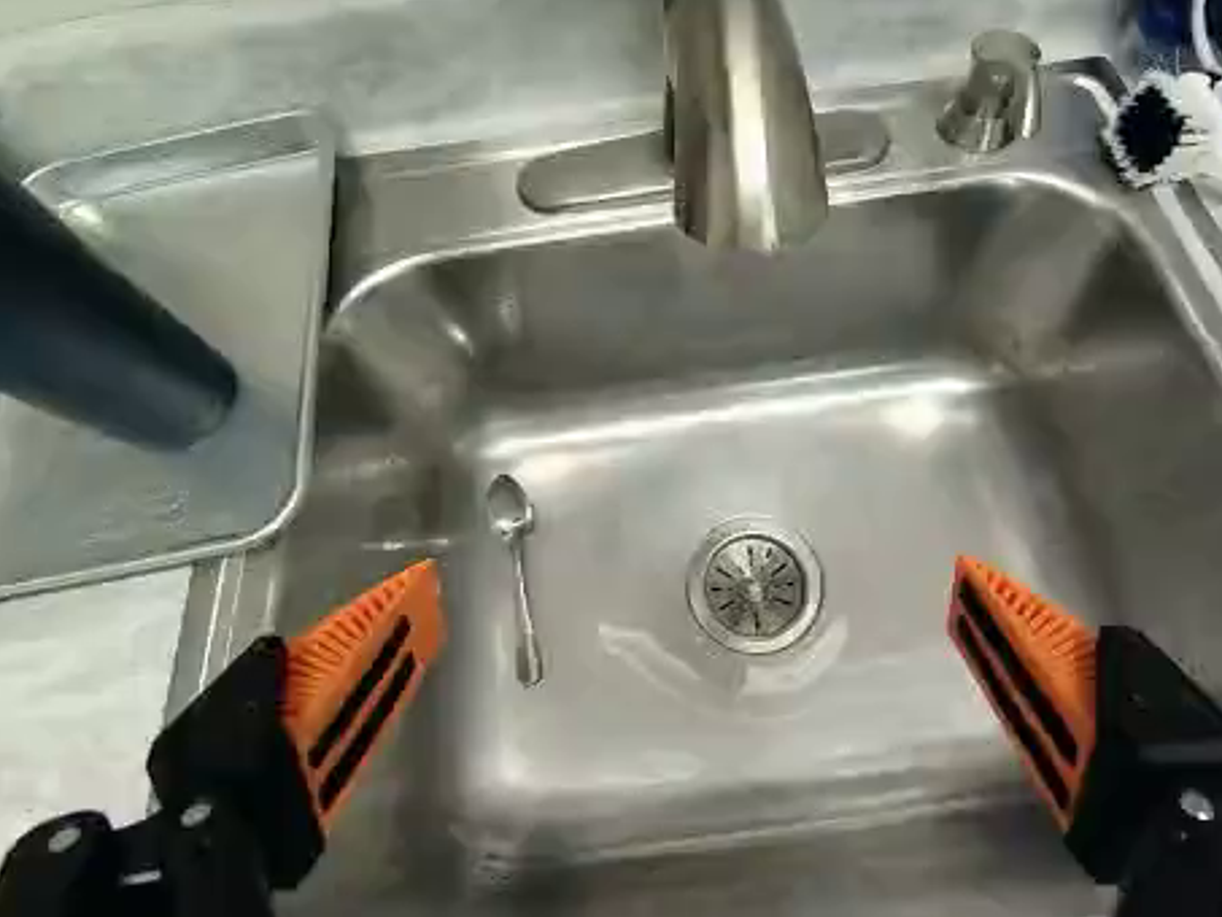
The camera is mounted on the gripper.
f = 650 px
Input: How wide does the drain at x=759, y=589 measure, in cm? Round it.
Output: Roughly 11 cm.
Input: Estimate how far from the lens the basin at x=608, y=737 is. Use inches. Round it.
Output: Roughly 19 in.
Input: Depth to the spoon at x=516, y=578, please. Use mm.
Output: Roughly 546 mm.
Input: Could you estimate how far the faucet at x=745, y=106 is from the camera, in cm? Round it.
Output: Roughly 20 cm.
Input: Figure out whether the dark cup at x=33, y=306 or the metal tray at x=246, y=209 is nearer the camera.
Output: The dark cup.
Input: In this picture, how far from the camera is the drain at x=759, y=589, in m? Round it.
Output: Roughly 0.54 m.
